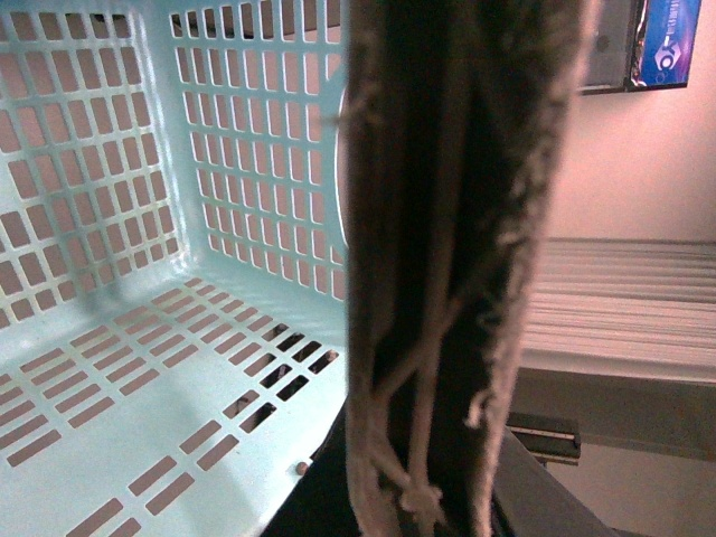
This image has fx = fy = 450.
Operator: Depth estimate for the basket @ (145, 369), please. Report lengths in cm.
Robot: 29 centimeters
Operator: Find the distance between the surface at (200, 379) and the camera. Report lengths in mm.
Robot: 279 millimeters
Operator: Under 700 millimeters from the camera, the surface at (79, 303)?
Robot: yep
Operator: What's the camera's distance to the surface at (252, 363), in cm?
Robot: 29 centimeters
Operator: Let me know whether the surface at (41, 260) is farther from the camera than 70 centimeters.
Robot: nope
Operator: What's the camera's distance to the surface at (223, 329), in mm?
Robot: 316 millimeters
